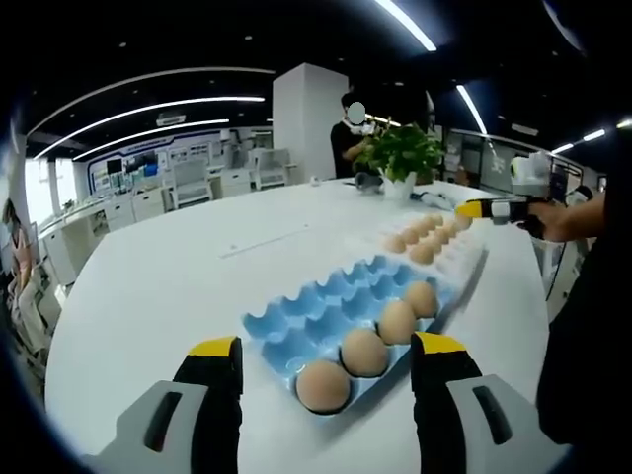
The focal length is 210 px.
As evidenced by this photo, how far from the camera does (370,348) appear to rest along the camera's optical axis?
15.4cm

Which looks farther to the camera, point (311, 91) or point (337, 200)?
point (311, 91)

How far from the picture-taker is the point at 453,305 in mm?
253

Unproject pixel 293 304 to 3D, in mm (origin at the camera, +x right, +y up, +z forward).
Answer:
(-35, -77, 242)

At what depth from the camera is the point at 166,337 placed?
0.637 feet

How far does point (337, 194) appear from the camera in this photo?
93.9 centimetres

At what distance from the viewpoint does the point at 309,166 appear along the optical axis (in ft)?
10.323

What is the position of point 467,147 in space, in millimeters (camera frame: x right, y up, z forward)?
(4496, 2882, 4912)

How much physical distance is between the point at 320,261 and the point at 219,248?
9.33 inches

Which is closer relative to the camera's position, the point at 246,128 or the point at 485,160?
the point at 485,160

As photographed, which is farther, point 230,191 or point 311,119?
point 311,119

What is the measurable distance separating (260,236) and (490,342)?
1.649 feet

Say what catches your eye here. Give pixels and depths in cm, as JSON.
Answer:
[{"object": "white tray", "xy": [464, 259], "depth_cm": 32.4}, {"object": "blue egg tray", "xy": [326, 316], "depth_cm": 21.5}]

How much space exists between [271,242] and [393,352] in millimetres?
364

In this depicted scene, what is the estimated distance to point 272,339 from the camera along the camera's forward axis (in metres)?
0.185

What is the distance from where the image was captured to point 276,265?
1.222 ft

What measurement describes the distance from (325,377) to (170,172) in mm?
2546

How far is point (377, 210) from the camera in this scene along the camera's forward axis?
2.247 ft
